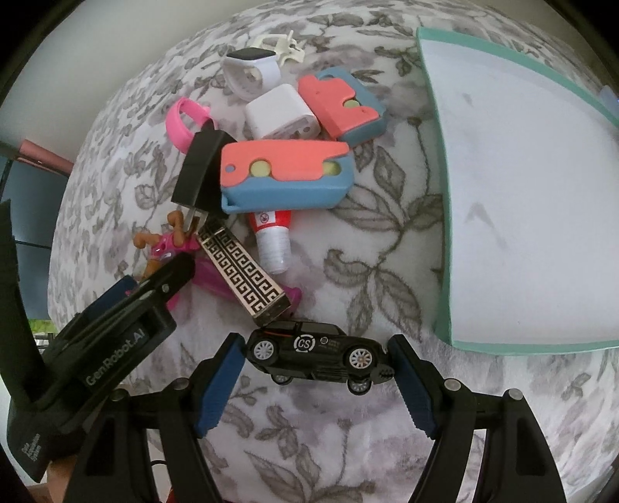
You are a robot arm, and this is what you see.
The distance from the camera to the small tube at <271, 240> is 130 millimeters.
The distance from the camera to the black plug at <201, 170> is 123 millimeters.
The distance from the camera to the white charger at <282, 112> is 126 millimeters.
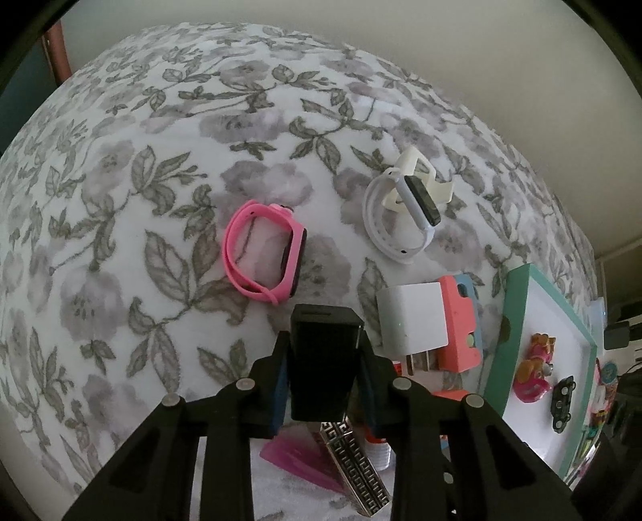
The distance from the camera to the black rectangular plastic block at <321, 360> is 100 millimeters.
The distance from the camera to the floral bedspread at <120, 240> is 137 millimeters.
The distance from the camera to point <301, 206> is 171 millimeters.
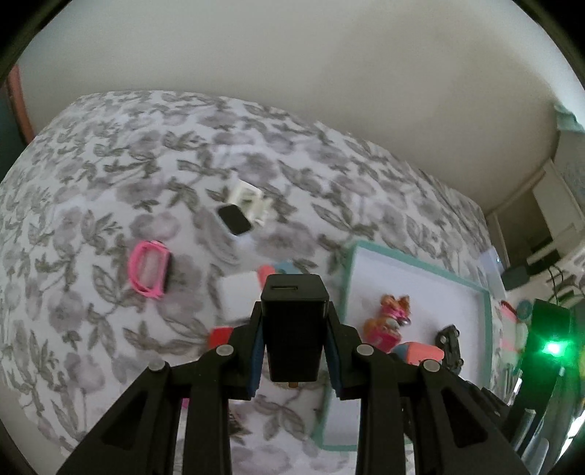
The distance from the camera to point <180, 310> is 205 millimeters.
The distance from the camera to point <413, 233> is 322 millimeters.
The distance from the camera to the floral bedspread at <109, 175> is 249 millimeters.
